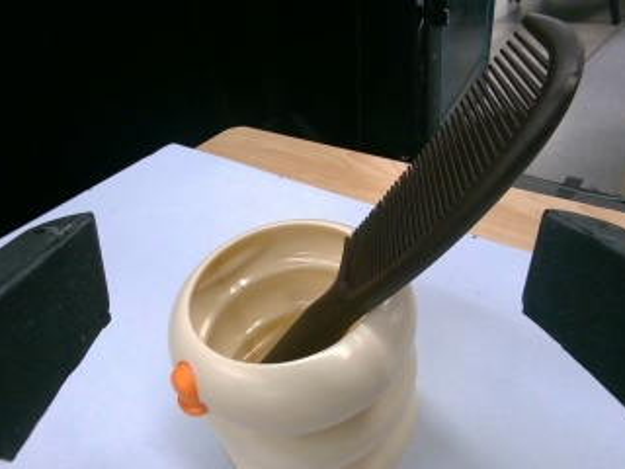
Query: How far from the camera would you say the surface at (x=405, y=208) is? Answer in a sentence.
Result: The z-distance from the camera to the surface at (x=405, y=208) is 5.8 in.
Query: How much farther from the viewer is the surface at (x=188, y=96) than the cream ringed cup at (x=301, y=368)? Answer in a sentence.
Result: The distance from the camera to the surface at (x=188, y=96) minus the distance to the cream ringed cup at (x=301, y=368) comes out to 45.6 in.
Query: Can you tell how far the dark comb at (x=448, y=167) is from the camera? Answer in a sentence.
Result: The camera sees the dark comb at (x=448, y=167) at a depth of 5.3 in.
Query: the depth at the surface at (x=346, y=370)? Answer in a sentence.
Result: The range from the camera to the surface at (x=346, y=370) is 5.6 in.
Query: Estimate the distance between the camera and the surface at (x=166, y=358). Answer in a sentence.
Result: Seen from the camera, the surface at (x=166, y=358) lies at a depth of 10.7 in.
